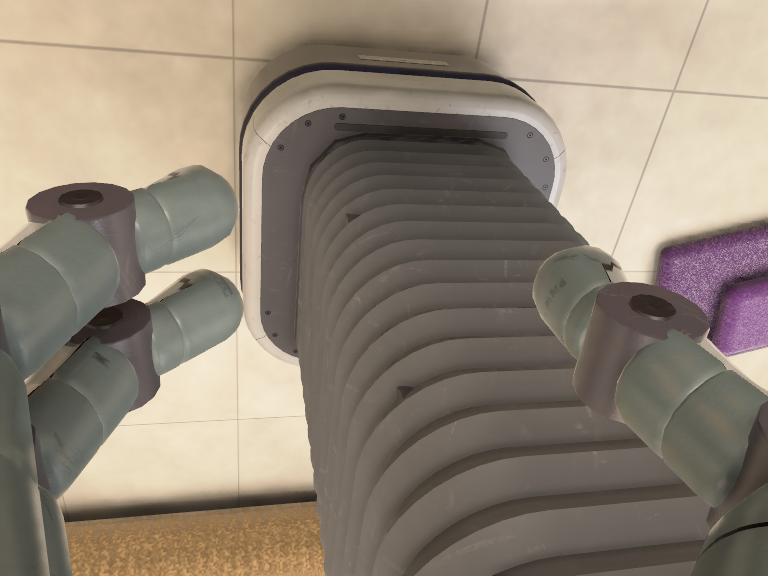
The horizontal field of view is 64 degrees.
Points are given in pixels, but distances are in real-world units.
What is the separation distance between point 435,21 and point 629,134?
45.3 cm

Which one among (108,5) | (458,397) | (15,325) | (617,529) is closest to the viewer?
(15,325)

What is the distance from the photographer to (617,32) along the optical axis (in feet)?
3.52

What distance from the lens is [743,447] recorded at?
82 mm

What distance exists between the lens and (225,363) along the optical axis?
131.7cm

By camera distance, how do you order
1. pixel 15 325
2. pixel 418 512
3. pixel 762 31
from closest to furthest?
1. pixel 15 325
2. pixel 418 512
3. pixel 762 31

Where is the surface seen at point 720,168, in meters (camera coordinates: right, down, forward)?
(0.695, -0.247, 1.278)

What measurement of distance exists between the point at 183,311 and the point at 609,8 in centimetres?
112.4

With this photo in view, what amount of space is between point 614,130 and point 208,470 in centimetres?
117.8

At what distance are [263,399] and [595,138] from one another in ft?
2.92

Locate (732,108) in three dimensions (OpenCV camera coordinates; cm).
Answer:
(67.7, -34.9, 120.3)

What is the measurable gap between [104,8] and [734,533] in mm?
1044

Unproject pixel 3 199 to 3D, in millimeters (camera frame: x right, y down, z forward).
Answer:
(-635, -148, 1032)

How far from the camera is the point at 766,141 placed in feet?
4.14

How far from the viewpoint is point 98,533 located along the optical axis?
4.586 feet

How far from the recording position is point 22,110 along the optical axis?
961 mm

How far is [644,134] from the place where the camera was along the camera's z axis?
1.20 m

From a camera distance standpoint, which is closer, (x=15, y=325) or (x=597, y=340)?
(x=15, y=325)

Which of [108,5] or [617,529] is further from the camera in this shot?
[108,5]

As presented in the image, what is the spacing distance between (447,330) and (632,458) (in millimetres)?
163

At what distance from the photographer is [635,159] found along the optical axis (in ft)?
4.02

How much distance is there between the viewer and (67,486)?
93 mm

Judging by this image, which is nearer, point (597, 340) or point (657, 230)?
point (597, 340)
